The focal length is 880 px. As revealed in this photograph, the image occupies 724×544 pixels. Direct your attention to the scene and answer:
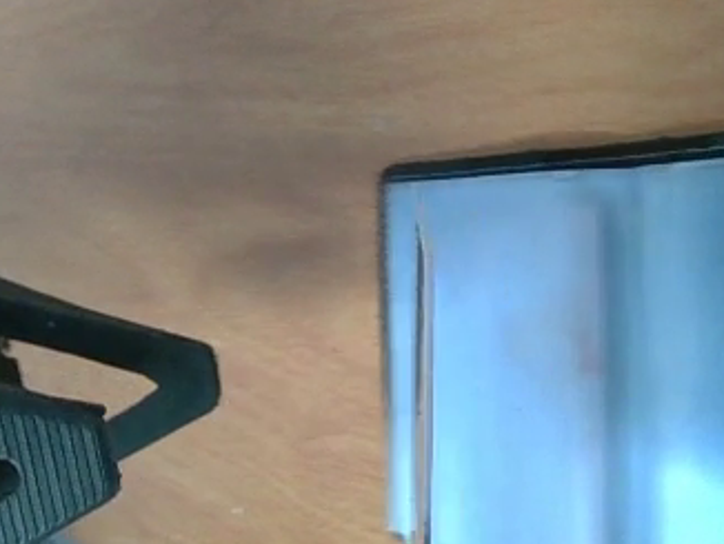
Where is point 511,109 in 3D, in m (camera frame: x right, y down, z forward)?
(0.036, -0.038, 0.206)

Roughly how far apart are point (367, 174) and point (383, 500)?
9.4 centimetres

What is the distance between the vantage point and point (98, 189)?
38.0cm

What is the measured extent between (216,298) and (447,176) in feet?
0.415

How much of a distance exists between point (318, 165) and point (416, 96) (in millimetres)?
46

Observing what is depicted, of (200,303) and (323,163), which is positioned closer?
(323,163)

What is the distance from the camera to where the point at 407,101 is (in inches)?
9.17

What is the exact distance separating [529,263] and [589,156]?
0.027m

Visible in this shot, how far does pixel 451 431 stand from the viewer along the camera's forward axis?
215 mm

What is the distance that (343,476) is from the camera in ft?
0.873

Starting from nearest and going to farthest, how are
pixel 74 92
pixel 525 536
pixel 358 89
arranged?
pixel 525 536, pixel 358 89, pixel 74 92

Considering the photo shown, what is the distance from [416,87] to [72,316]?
0.340ft

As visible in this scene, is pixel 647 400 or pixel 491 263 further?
pixel 491 263

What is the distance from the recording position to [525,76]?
0.663ft

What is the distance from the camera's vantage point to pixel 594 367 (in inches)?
7.22

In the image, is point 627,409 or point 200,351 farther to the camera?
point 200,351

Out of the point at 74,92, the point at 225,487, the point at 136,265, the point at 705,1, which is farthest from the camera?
the point at 74,92

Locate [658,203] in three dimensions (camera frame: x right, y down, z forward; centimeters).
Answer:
(5.8, -1.4, 16.9)

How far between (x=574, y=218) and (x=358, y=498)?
0.392ft

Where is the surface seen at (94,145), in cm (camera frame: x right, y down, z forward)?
(-11.3, -5.3, 38.0)

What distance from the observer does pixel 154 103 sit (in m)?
0.338

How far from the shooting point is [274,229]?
28.4 centimetres

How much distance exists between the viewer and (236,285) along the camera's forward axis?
0.994 feet
